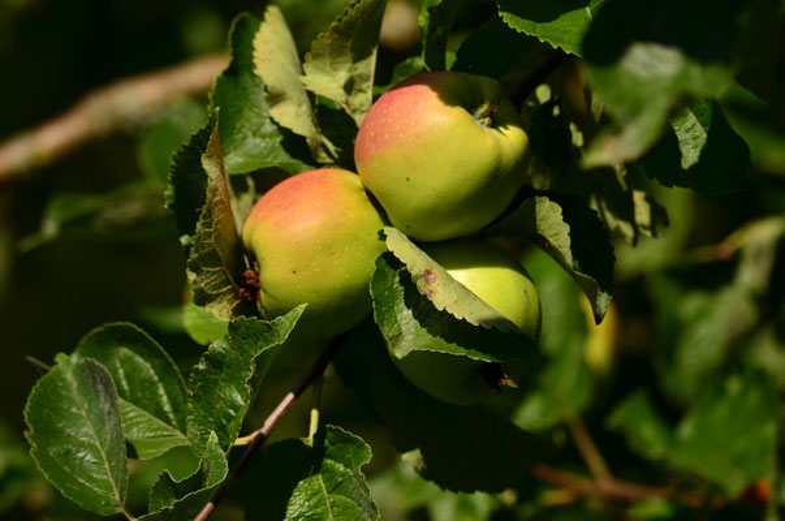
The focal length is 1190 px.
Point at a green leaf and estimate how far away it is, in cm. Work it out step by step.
Pixel: (436, 423)
Endpoints: (337, 353), (520, 481)
Span in pixels = sqrt((520 - 337)^2 + (481 - 353)^2) = 223 px
Physical span: about 9.4 cm
Distance from the camera = focal length * physical span / span in pixels = 1190 * 9.4 / 223 = 50.2 cm
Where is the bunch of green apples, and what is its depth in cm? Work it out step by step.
Pixel: (425, 197)
Endpoints: (300, 327), (510, 103)
Span in pixels = sqrt((510 - 300)^2 + (327 - 103)^2) = 307 px
Physical span: about 11.6 cm
Distance from the camera = focal length * physical span / span in pixels = 1190 * 11.6 / 307 = 45.0 cm
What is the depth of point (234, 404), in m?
0.445
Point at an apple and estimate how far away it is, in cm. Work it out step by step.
Pixel: (443, 154)
Endpoints: (376, 198), (513, 106)
Span in pixels = sqrt((513 - 376)^2 + (198 - 106)^2) = 165 px
Physical span: about 6.1 cm
Distance from the camera = focal length * physical span / span in pixels = 1190 * 6.1 / 165 = 44.0 cm
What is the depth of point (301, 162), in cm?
50.3
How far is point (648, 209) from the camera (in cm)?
50.7
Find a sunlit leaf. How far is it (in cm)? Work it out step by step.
Pixel: (80, 434)
Endpoints: (59, 356), (100, 513)
Span in pixels = sqrt((100 - 59)^2 + (513 - 356)^2) = 162 px
Physical span: about 6.5 cm
Distance from the camera = focal length * physical span / span in pixels = 1190 * 6.5 / 162 = 47.7 cm
